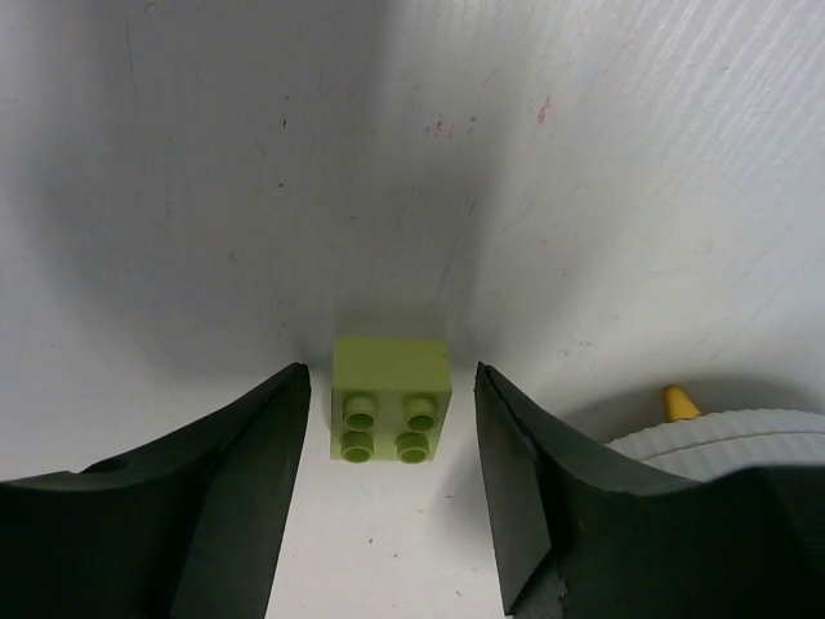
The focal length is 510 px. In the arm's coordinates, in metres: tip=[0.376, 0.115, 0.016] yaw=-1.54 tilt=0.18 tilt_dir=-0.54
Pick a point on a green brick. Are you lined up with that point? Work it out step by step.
Green brick: at (391, 383)
Going straight down, the gripper lands at: (391, 373)
Gap right in the picture ~ -0.001 m
Gap up in the picture ~ 0.010 m
Picture right, in the arm's axes = (cos(yaw), sin(yaw)) = (cos(-1.54), sin(-1.54)) = (0.031, -1.000)
Picture up, in the arm's axes = (-sin(yaw), cos(yaw)) = (1.000, 0.031)
Move = gap right * picture right + gap up * picture up = -0.001 * (0.031, -1.000) + 0.010 * (1.000, 0.031) = (0.010, 0.001) m
Target = tip + move = (0.376, 0.115) + (0.010, 0.001) = (0.386, 0.116) m
Distance to move = sqrt(0.010**2 + 0.001**2) = 0.010 m
Lined up (within 0.02 m)? 0.010 < 0.02, so yes
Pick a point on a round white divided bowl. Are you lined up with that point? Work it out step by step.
Round white divided bowl: at (703, 448)
Going straight down, the gripper lands at: (391, 373)
Gap right in the picture ~ 0.088 m
Gap up in the picture ~ -0.011 m
Picture right, in the arm's axes = (cos(yaw), sin(yaw)) = (cos(-1.54), sin(-1.54)) = (0.031, -1.000)
Picture up, in the arm's axes = (-sin(yaw), cos(yaw)) = (1.000, 0.031)
Move = gap right * picture right + gap up * picture up = 0.088 * (0.031, -1.000) + (-0.011) * (1.000, 0.031) = (-0.008, -0.088) m
Target = tip + move = (0.376, 0.115) + (-0.008, -0.088) = (0.368, 0.027) m
Distance to move = sqrt((-0.008)**2 + (-0.088)**2) = 0.088 m
Lined up (within 0.02 m)? 0.088 >= 0.02, so no
